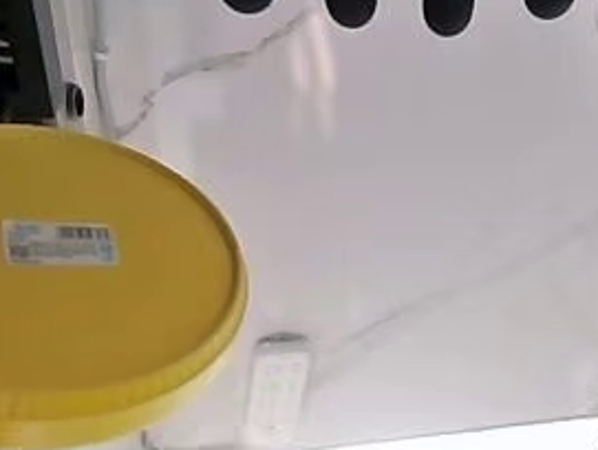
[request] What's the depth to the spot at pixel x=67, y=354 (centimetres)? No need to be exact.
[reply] Depth: 33 centimetres.
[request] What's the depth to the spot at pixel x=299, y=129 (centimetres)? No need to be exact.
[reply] Depth: 70 centimetres.
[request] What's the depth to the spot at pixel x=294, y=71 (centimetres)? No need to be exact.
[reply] Depth: 65 centimetres.
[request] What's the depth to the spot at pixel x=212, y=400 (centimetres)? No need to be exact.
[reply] Depth: 101 centimetres.
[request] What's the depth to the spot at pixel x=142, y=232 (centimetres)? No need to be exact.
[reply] Depth: 40 centimetres.
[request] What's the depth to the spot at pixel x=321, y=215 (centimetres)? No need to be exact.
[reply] Depth: 77 centimetres.
